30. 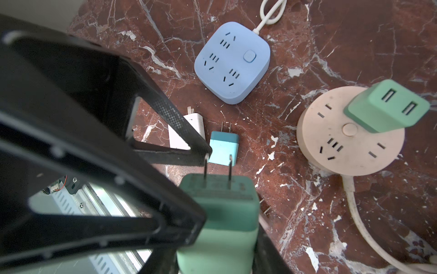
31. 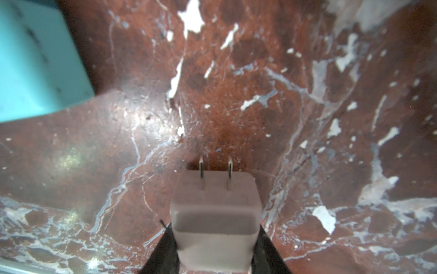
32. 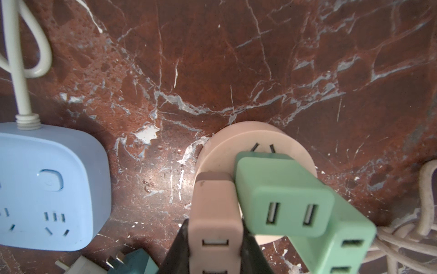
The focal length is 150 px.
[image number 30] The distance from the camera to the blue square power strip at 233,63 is 23.0 centimetres.
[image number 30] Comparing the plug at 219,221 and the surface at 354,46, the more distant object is the surface at 354,46.
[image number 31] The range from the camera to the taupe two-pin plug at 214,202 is 6.8 centimetres.
